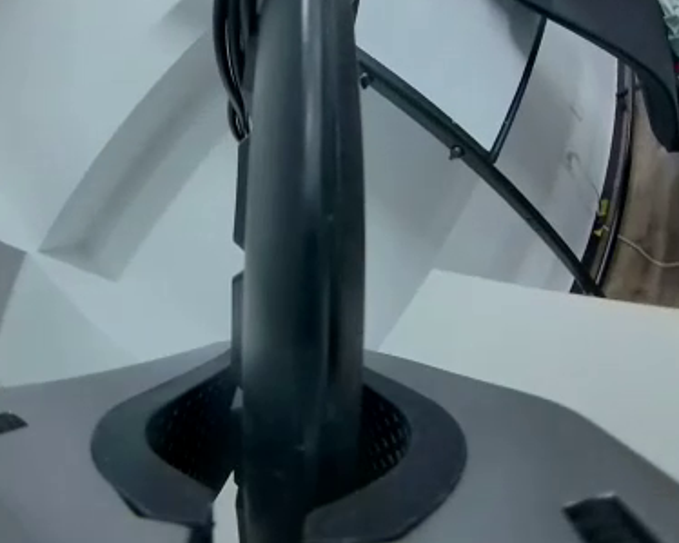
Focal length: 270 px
measured depth of the surface at x=62, y=309	43.3 centimeters
spatial distance the surface at x=496, y=126 to the surface at x=178, y=144	72.6 centimeters
larger camera distance the surface at x=496, y=126 or the surface at x=512, y=316	the surface at x=496, y=126
the surface at x=218, y=187 distance from viewpoint	62.0 centimeters
line length the surface at x=62, y=309 to the surface at x=218, y=187	47.0 centimeters
camera depth of the surface at x=387, y=129	67.5 centimeters
